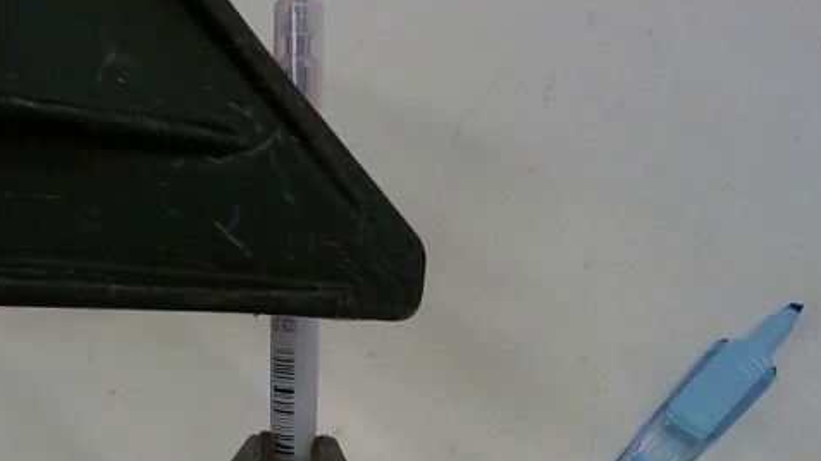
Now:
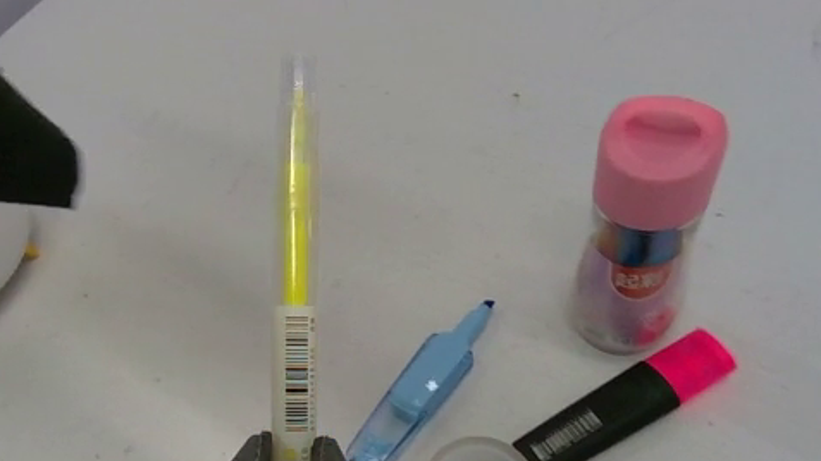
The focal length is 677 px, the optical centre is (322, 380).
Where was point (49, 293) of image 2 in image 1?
hidden
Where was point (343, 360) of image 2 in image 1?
[599, 359]
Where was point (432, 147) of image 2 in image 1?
[709, 103]
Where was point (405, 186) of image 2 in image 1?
[674, 151]
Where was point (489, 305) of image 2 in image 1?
[796, 309]
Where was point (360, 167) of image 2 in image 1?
[614, 124]
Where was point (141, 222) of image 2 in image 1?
hidden
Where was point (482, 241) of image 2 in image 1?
[781, 227]
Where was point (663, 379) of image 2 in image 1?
out of view
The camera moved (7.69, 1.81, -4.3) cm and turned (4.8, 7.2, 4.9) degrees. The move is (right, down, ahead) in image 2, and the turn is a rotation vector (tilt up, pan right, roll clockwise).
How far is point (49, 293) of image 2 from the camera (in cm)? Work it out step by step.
Match in image 1: hidden, so can't triangulate
Depth by eye ≈ 45.3 cm
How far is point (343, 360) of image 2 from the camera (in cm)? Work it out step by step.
Match in image 1: (599, 359)
Lens distortion: small
Without the rotation = (599, 359) rotated by (-4.8, -7.2, -4.9) degrees = (504, 396)
Parallax in x = 504 - 343 = 161 px
Pixels from centre = 504 - 322 = 182 px
Depth = (focal length * move right - pixels from centre * move ahead) / parallax = (677 * 7.69 - 182 * (-4.3)) / 161 = (5206.13 - (-782.6)) / 161 = 5988.73 / 161 = 37.2 cm
